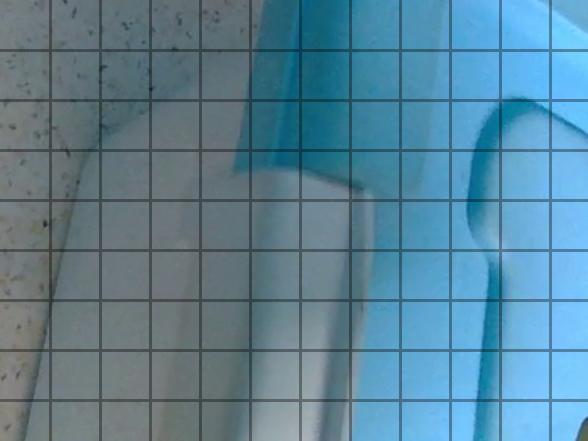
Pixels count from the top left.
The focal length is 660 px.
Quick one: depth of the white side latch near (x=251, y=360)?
approx. 4 in
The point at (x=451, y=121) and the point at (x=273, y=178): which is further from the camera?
the point at (x=451, y=121)
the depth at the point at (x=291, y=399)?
approx. 4 in
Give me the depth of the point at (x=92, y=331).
approx. 8 in
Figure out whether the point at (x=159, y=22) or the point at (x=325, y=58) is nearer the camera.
the point at (x=325, y=58)
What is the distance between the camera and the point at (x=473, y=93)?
approx. 5 in
